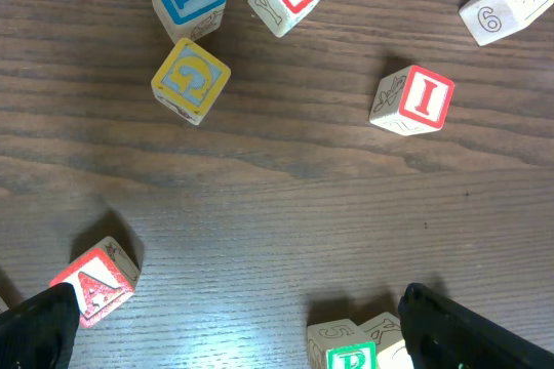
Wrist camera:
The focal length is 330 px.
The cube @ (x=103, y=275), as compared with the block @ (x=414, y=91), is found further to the left in the image.
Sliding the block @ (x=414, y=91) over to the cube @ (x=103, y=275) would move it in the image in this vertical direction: down.
